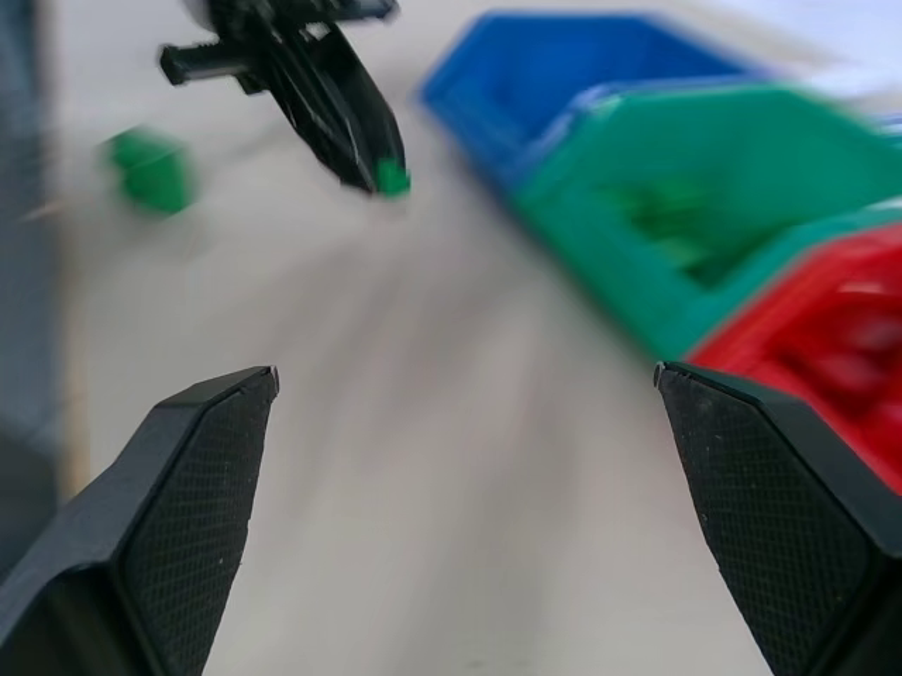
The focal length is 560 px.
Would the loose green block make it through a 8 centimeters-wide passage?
yep
